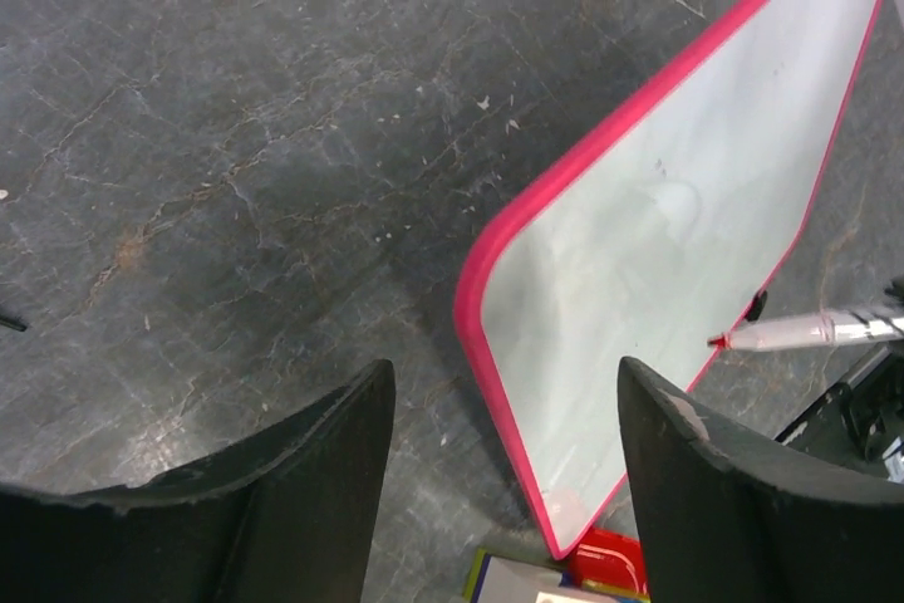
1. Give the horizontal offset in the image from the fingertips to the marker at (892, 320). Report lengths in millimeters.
109 mm right, roughly.
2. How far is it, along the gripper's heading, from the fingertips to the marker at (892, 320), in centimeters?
The marker at (892, 320) is 1.1 cm ahead.
